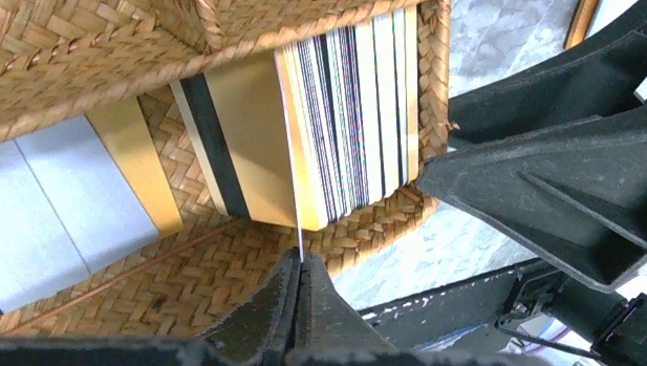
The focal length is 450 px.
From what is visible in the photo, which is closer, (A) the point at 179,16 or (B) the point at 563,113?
(A) the point at 179,16

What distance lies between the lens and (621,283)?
160 mm

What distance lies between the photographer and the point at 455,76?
0.889 feet

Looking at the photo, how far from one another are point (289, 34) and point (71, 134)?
0.091 meters

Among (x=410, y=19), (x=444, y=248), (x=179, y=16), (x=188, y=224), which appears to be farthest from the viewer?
(x=444, y=248)

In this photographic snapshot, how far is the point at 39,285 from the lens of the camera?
182 mm

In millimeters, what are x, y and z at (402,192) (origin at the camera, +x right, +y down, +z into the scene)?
(37, 5, 211)

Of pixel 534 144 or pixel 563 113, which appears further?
pixel 563 113

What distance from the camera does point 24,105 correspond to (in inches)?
4.55

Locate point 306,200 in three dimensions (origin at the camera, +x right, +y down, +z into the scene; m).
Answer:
(-0.007, 0.007, 0.182)

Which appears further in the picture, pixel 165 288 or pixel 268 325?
pixel 165 288

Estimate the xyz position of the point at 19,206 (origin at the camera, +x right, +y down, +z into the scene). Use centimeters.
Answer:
(-11.2, 0.9, 16.6)

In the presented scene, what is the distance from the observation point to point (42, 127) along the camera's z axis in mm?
111

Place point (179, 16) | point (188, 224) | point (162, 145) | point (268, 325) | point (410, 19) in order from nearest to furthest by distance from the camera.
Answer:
point (268, 325) → point (179, 16) → point (410, 19) → point (162, 145) → point (188, 224)

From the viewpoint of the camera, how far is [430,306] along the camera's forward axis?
38.3 cm

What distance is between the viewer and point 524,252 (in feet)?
1.434

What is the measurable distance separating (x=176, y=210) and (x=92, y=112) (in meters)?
0.055

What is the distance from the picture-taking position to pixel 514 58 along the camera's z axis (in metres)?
0.293

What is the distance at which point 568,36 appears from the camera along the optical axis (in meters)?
0.313

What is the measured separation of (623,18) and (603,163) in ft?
0.249

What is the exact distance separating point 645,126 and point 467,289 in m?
0.293

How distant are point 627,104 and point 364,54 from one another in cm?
12.0

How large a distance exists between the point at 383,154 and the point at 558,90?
8.0 cm
